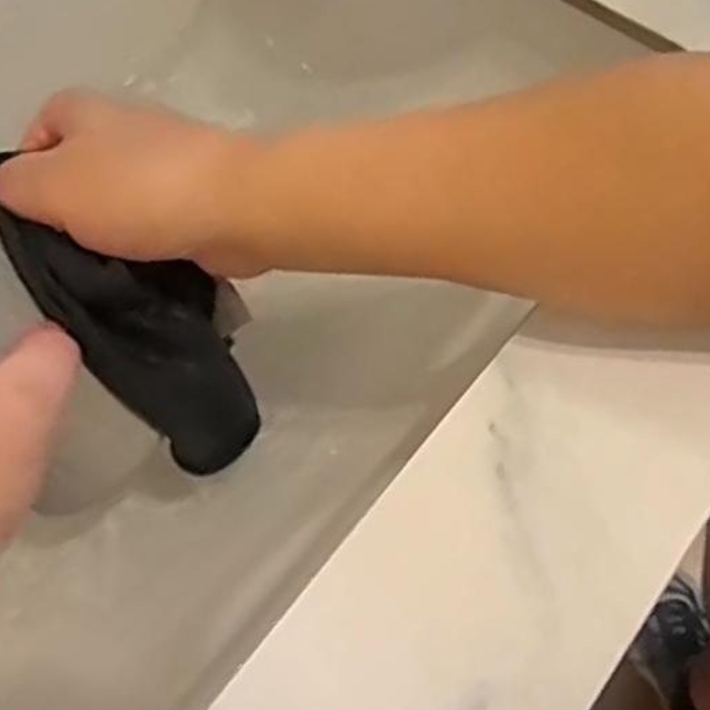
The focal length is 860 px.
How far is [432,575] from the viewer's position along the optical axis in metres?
0.279

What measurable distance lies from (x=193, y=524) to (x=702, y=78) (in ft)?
0.945

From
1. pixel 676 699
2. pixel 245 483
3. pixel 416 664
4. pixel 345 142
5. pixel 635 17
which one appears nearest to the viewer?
pixel 416 664

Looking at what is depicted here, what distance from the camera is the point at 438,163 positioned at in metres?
0.282

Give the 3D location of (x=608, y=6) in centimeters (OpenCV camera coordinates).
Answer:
(11.3, -15.6, 35.9)

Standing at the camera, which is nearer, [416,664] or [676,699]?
[416,664]

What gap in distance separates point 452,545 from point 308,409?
0.160m

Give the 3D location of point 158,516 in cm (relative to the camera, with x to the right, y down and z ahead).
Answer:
(-8.4, 7.2, 42.0)

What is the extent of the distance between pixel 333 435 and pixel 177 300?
0.315ft

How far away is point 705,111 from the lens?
235 millimetres

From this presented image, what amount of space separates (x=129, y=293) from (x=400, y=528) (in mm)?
137

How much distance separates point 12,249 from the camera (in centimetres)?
34.4

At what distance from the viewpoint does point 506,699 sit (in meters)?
0.261

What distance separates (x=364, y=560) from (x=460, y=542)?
0.031m

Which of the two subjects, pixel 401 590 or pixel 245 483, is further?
pixel 245 483

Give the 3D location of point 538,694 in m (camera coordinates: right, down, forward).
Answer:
(0.057, 0.102, 0.260)

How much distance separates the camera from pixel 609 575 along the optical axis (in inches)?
10.59

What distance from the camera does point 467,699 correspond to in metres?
0.263

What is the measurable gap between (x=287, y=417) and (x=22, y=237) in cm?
14.6

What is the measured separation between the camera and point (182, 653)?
1.182ft

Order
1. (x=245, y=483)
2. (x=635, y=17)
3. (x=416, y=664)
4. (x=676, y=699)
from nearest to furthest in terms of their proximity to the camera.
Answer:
(x=416, y=664), (x=635, y=17), (x=245, y=483), (x=676, y=699)

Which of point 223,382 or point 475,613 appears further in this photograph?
point 223,382

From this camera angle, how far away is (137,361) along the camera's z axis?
360 millimetres
